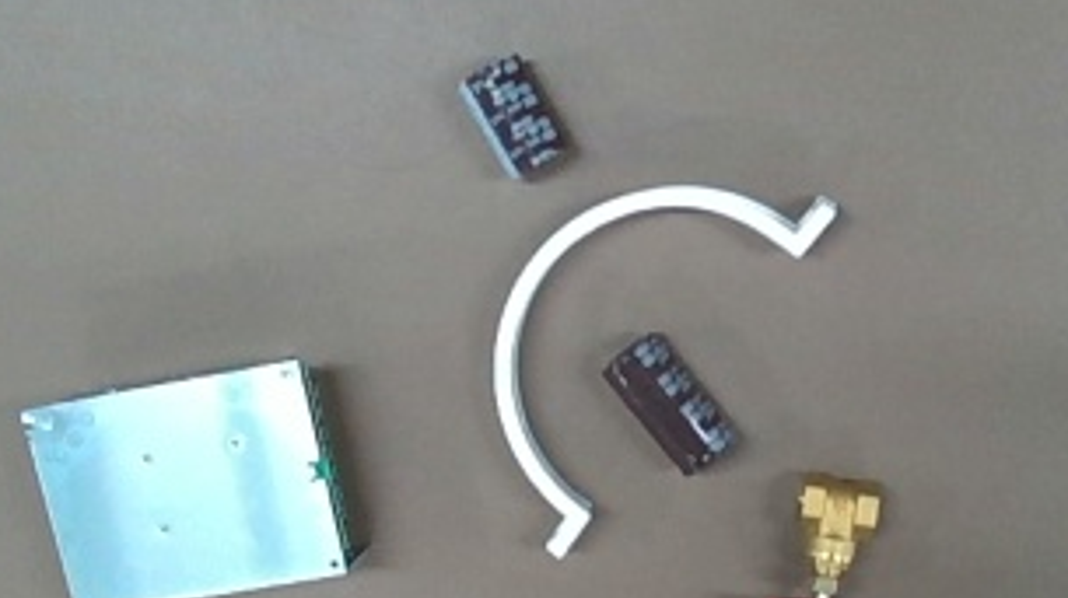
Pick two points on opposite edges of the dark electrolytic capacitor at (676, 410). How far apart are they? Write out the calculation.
True size: about 6.2 cm
Edges: (628, 350), (716, 459)
Size in the image = sqrt((716 - 628)^2 + (459 - 350)^2) = 140 px
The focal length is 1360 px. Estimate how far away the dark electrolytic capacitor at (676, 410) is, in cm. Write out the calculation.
Distance = focal length * true size / size in the image = 1360 * 6.2 / 140 = 60.2 cm
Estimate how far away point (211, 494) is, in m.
0.605
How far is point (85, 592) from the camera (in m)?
0.617
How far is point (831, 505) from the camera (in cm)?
60.4
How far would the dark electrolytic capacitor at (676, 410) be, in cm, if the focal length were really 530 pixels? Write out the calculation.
Distance = focal length * true size / size in the image = 530 * 6.2 / 140 = 23.5 cm
